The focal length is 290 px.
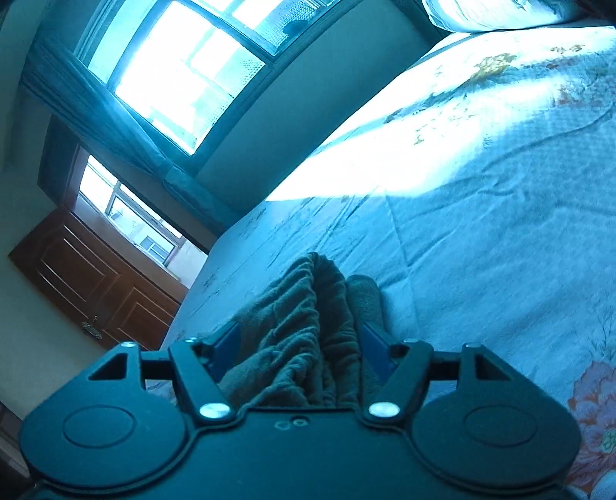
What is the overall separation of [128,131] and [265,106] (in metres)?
0.875

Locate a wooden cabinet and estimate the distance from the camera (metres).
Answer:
[89, 277], 1.888 metres

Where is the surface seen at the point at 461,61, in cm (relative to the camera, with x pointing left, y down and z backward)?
(-33.3, -42.3, -42.2)

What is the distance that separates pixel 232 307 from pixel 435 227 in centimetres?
40.4

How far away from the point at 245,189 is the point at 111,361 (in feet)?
5.493

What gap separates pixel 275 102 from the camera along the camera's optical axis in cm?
135.8

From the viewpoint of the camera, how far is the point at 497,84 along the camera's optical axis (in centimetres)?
26.3

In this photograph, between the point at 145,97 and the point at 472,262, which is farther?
the point at 145,97

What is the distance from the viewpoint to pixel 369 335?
0.383ft

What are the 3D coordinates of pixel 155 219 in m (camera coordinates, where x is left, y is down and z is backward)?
(2.155, -0.633, -3.791)

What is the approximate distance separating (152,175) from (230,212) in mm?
564

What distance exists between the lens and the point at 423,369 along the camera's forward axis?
0.247 feet

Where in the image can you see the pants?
(300, 335)

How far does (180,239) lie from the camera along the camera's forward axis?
154.18 inches

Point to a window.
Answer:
[181,69]

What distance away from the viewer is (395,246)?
25.6 cm

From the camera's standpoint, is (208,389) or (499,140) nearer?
(208,389)

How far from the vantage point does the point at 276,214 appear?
760 millimetres

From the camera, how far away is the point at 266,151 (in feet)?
4.953

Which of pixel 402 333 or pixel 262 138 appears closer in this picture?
pixel 402 333
